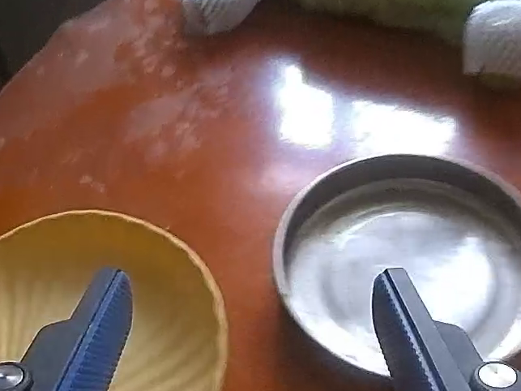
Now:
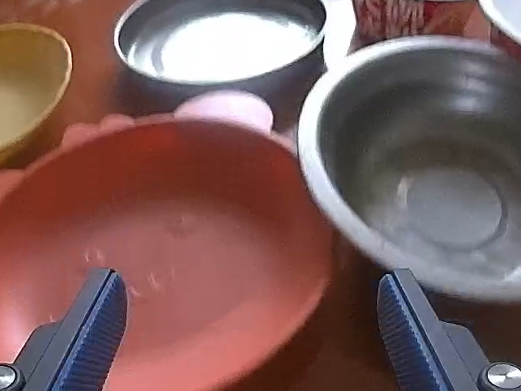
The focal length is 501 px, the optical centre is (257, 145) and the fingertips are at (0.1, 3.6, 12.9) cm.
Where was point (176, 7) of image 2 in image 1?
[339, 197]
